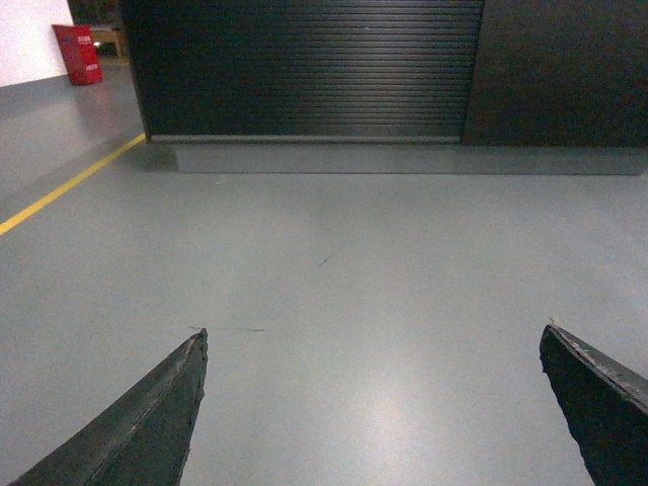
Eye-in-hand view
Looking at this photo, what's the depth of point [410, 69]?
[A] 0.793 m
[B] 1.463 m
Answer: B
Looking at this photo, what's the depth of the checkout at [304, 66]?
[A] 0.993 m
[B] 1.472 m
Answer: B
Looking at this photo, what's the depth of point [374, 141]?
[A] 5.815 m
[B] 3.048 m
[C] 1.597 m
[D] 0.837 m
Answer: C
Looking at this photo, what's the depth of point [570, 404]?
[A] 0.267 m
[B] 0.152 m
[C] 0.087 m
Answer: C
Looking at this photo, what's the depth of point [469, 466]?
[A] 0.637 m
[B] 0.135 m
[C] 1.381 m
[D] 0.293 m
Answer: A
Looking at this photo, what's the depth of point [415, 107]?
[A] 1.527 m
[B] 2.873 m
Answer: A
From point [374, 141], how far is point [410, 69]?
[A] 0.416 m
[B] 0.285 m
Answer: B
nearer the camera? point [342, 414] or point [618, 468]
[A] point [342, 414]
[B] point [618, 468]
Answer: B
